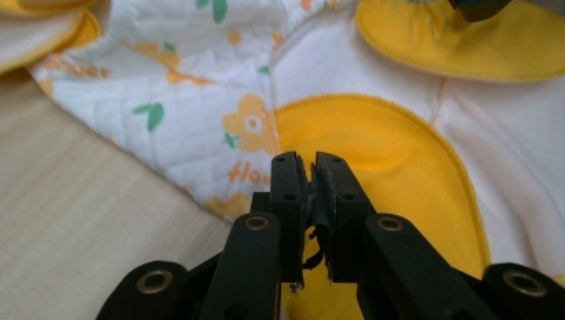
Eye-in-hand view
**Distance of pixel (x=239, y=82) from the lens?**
13.7cm

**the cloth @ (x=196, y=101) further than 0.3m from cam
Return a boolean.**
false

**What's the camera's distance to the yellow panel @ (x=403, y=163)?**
12.3cm

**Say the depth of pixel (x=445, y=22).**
17.0cm

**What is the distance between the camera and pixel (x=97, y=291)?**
10.8cm

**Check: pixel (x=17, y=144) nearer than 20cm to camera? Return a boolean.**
true

